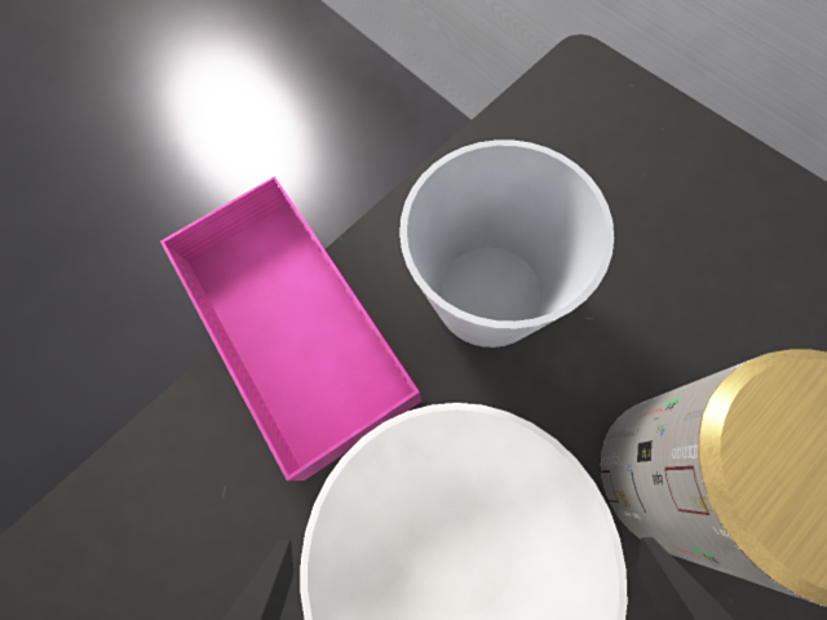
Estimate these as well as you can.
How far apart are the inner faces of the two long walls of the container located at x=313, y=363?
about 0.071 metres
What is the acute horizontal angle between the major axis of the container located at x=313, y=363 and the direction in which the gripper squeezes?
about 57 degrees
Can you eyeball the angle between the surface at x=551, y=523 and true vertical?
about 47 degrees
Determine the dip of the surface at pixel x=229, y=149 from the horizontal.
about 0 degrees
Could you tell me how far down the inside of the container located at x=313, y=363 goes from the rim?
about 0.027 metres
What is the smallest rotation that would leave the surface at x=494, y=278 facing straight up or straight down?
about 0 degrees
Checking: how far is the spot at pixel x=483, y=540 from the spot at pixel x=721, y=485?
about 0.125 metres
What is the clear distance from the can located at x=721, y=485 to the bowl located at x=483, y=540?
about 0.011 metres
